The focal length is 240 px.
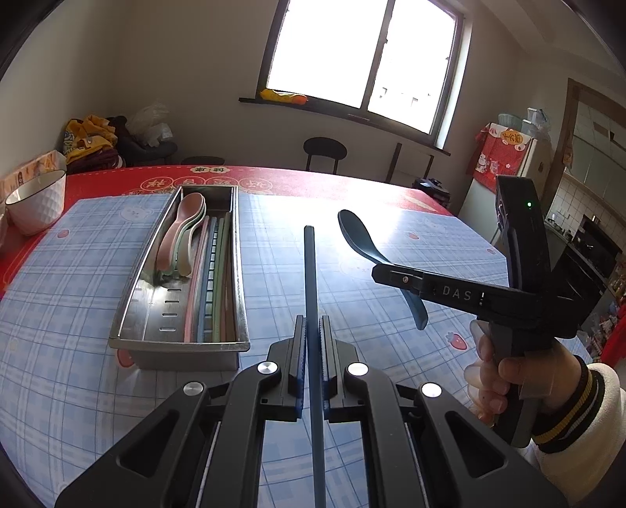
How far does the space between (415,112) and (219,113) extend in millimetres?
1380

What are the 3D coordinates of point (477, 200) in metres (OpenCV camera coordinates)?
(1.342, -0.482, 1.561)

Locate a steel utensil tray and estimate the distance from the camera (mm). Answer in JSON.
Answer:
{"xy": [129, 313], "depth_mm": 135}

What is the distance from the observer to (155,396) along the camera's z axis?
122mm

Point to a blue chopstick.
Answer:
[310, 274]

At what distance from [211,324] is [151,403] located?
0.086 m

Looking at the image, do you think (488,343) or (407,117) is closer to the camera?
(488,343)

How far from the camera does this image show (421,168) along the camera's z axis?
5.174ft

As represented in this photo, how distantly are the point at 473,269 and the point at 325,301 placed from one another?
321mm

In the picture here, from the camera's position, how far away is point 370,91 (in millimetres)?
1268

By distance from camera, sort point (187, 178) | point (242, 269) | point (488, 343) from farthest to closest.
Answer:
point (187, 178) → point (242, 269) → point (488, 343)

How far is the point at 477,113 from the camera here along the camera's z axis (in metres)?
1.352

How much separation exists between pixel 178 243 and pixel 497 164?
6.720ft

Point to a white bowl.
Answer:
[37, 201]

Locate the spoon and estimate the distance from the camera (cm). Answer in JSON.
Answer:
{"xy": [358, 235], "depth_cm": 24.7}

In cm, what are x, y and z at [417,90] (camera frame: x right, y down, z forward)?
(79.3, -126.8, 133.5)

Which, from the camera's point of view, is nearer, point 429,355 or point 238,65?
point 429,355

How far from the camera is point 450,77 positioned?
1.254 m

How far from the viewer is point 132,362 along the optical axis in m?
0.136

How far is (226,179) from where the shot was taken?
0.483m

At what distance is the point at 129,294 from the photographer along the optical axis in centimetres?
14.1
